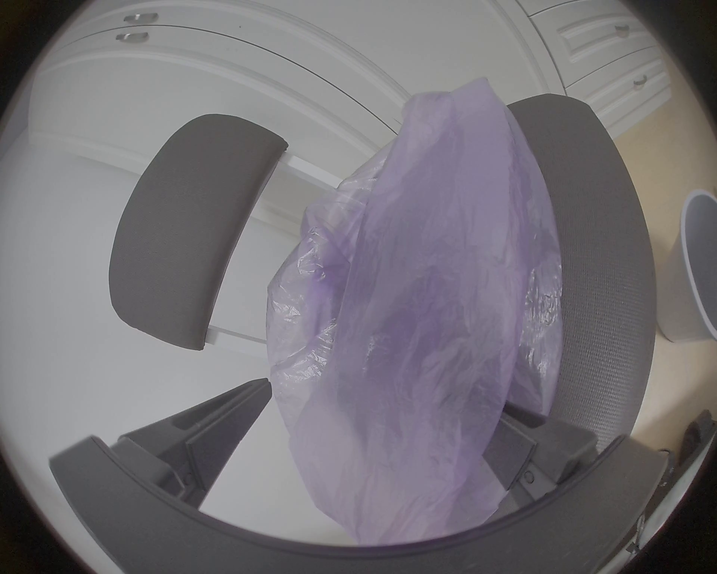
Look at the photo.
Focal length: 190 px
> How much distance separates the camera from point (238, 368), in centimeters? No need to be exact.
46 cm.
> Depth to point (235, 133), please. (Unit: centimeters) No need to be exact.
23 cm.
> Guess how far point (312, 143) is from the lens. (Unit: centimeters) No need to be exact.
34 cm.
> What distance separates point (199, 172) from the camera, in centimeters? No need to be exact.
22 cm.
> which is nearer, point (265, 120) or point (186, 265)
Point (186, 265).
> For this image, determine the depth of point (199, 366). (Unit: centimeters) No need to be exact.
41 cm.
